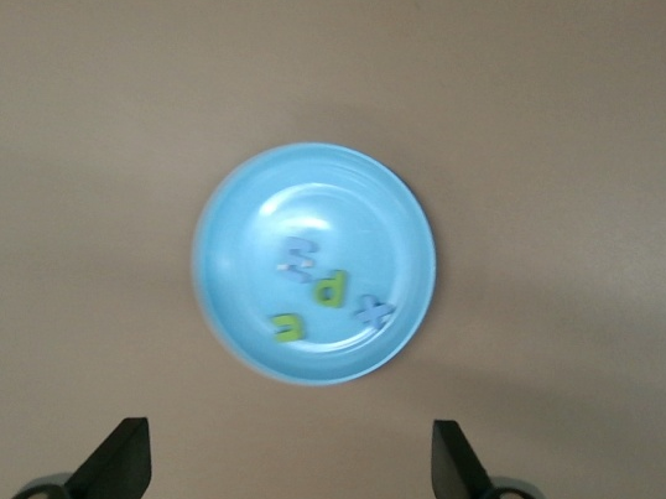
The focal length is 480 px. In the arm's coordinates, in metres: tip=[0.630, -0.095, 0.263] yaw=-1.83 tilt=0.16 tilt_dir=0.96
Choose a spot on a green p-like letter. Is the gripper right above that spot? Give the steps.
Green p-like letter: pixel (329, 290)
Going straight down, the gripper lands at: (352, 327)
Error right in the picture ≈ -0.019 m
Error up in the picture ≈ 0.032 m
Picture right, in the arm's axes = (cos(yaw), sin(yaw)) = (cos(-1.83), sin(-1.83)) = (-0.256, -0.967)
Picture up, in the arm's axes = (-sin(yaw), cos(yaw)) = (0.967, -0.256)
Move = error right × picture right + error up × picture up = -0.019 × (-0.256, -0.967) + 0.032 × (0.967, -0.256) = (0.036, 0.010) m
Goal = tip + move = (0.630, -0.095) + (0.036, 0.010) = (0.666, -0.085) m
Distance to move = √(0.036² + 0.010²) = 0.037 m
Lined up (within 0.02 m)? 0.037 ≥ 0.02, so no
